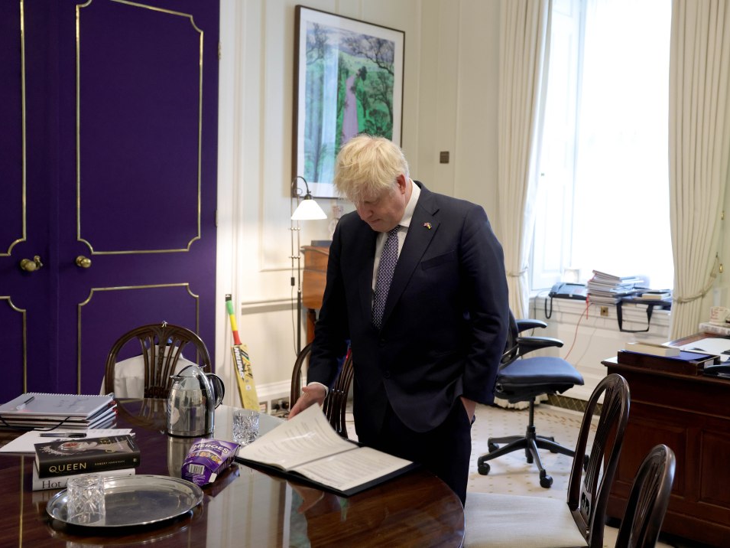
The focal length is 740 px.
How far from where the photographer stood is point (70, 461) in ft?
5.13

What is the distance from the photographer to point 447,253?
2020mm

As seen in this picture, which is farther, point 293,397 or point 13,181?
point 13,181

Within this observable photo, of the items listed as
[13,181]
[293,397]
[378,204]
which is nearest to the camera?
[378,204]

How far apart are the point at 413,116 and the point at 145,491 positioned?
14.3 feet

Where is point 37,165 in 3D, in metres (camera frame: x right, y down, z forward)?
(-1.58, -0.52, 3.54)

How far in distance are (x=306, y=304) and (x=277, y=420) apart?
250 cm

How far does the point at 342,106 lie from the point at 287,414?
6.72 ft

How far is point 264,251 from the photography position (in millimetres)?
4597

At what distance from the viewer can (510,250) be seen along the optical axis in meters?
4.90

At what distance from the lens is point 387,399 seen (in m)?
2.02

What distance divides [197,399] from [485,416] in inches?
123

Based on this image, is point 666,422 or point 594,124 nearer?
point 666,422

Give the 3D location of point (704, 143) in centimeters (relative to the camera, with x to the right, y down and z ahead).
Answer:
(182, -70, 396)

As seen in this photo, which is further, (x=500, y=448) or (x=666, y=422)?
(x=500, y=448)

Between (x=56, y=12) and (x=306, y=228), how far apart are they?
1939 millimetres

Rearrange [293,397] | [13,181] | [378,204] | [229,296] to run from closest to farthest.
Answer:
1. [378,204]
2. [293,397]
3. [13,181]
4. [229,296]

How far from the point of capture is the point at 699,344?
3270mm

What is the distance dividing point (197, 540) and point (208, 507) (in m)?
0.16

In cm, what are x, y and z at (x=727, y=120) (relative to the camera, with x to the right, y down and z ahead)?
(191, -81, 390)

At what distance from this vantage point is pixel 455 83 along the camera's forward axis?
5.32 metres

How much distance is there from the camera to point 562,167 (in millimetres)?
4997

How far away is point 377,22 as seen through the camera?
16.9 ft
